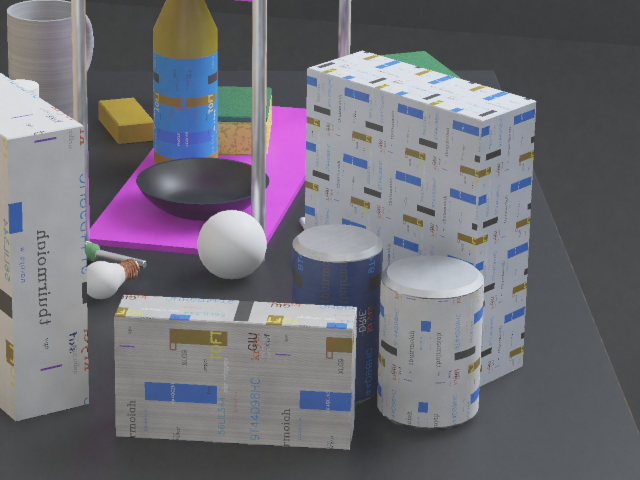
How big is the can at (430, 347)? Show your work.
True size ≈ 12.7 cm
Edge pixels: (428, 430), (433, 255)
Size in the image = sqrt((433 - 428)^2 + (430 - 255)^2) = 175 px
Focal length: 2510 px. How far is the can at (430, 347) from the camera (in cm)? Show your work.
Depth = focal length * true size / size in the image = 2510 * 12.7 / 175 = 182.2 cm
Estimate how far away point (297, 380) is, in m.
1.764
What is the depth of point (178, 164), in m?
2.234
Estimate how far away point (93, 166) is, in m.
2.311
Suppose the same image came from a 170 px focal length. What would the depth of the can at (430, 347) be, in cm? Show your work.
Depth = focal length * true size / size in the image = 170 * 12.7 / 175 = 12.3 cm
